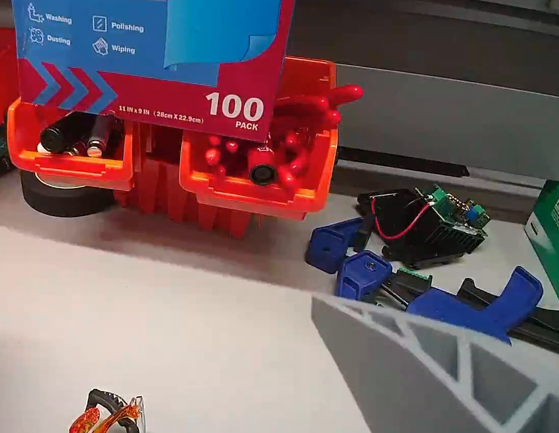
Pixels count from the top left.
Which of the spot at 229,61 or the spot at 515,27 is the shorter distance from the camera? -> spot at 229,61
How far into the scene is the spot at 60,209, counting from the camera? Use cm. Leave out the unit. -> 46.6
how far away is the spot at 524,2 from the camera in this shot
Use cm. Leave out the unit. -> 44.1
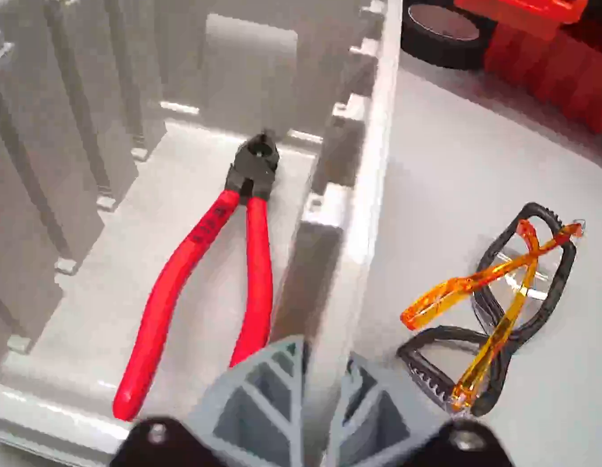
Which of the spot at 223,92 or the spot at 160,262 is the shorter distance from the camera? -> spot at 160,262
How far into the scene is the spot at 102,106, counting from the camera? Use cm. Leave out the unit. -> 21.2
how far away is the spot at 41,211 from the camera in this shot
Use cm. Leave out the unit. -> 18.7
